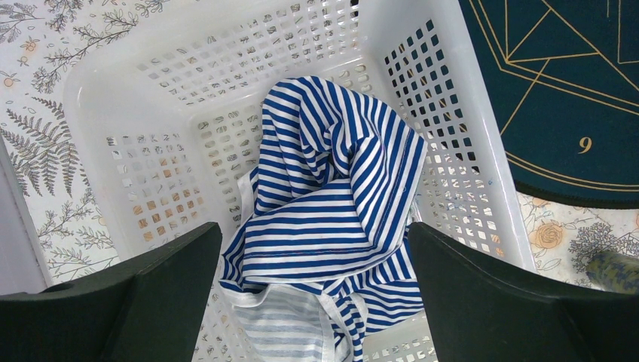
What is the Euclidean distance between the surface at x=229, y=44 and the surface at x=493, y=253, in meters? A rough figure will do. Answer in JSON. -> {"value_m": 0.25}
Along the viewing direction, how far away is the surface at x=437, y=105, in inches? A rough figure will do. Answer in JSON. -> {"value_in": 10}
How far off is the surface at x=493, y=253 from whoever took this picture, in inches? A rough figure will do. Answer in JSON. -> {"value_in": 9}
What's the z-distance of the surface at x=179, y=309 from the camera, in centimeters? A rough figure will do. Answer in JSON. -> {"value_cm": 10}
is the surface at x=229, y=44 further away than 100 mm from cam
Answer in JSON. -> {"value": true}
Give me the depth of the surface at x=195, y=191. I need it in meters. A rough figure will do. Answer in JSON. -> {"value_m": 0.30}
